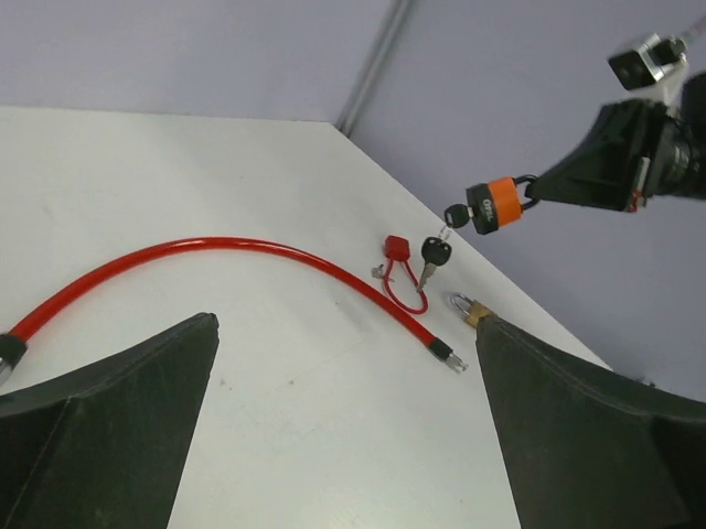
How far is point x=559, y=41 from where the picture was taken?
66.2 cm.
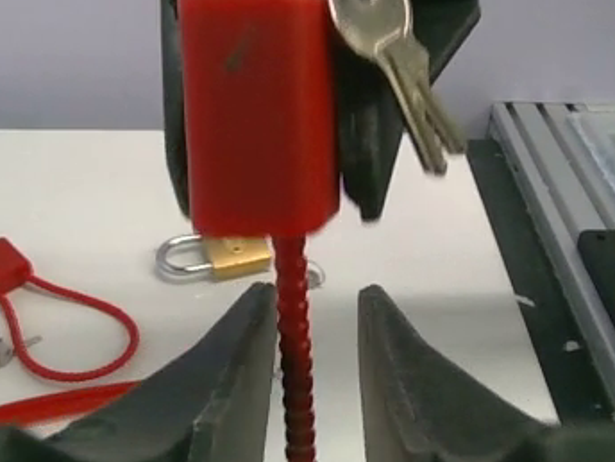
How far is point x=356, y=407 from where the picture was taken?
37.6 cm.
